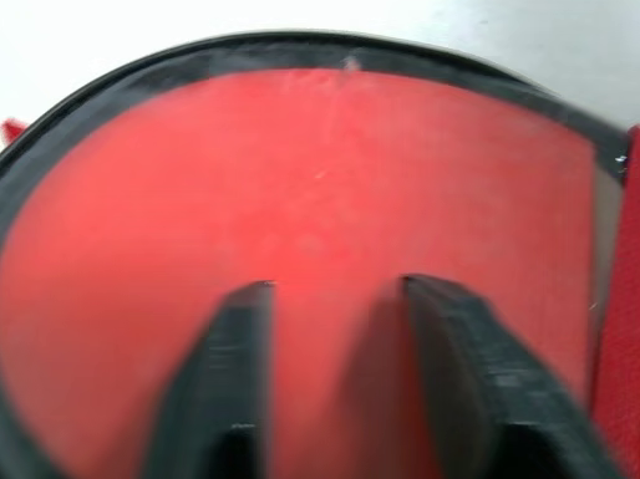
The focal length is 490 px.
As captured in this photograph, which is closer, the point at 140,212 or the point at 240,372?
the point at 240,372

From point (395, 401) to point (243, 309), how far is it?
33 mm

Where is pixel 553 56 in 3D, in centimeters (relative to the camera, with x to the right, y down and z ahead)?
(9.6, -7.6, 20.8)

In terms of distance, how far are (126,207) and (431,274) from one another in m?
0.072

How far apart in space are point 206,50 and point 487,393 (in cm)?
12.9

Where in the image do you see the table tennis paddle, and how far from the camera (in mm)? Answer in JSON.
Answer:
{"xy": [301, 202], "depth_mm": 120}

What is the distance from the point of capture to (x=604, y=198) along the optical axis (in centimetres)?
12.5

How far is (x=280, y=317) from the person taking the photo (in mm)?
101

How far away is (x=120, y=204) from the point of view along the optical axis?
0.115 metres

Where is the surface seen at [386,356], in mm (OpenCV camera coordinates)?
(13, 23, 97)

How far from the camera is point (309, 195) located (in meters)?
0.121

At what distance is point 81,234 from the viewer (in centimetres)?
10.8

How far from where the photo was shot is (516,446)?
6.2 cm

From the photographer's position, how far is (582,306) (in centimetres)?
10.7

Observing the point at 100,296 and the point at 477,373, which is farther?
the point at 100,296

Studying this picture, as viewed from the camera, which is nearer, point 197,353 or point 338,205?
point 197,353

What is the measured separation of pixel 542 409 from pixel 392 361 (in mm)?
36

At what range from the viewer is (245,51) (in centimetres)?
15.1
